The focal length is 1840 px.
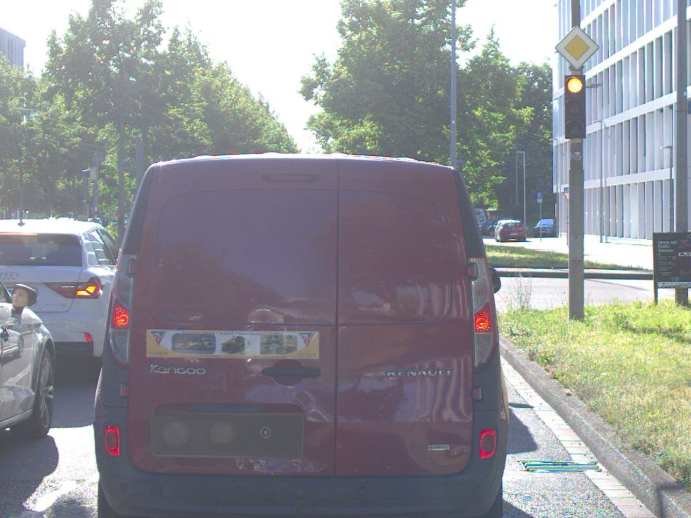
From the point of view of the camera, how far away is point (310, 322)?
748cm

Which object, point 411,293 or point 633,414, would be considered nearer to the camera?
point 411,293

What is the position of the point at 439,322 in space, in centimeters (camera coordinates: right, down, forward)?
(38, 26, 753)

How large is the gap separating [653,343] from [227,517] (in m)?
12.3

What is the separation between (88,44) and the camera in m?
69.2

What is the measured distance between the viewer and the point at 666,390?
14.1 meters

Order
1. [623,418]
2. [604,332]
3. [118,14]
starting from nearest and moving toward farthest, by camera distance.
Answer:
1. [623,418]
2. [604,332]
3. [118,14]

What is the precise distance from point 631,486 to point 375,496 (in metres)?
3.77

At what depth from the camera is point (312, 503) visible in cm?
732

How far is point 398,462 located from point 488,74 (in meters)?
59.3

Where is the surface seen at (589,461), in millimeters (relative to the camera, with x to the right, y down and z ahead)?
(1569, 1295, 11862)

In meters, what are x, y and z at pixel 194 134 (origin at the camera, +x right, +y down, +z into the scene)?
(-6.30, -5.19, 77.03)

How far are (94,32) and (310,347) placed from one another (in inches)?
2484

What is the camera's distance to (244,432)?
7.51m

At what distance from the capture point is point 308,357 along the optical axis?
747 centimetres

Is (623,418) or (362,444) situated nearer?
(362,444)

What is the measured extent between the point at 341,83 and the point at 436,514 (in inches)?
2471

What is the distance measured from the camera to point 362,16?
69.1 metres

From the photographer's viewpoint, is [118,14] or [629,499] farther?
[118,14]

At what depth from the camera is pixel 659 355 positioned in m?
17.9

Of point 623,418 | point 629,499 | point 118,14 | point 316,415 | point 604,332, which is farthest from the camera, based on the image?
point 118,14

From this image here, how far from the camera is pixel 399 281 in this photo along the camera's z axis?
24.6ft

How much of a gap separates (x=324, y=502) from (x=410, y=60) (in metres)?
59.7
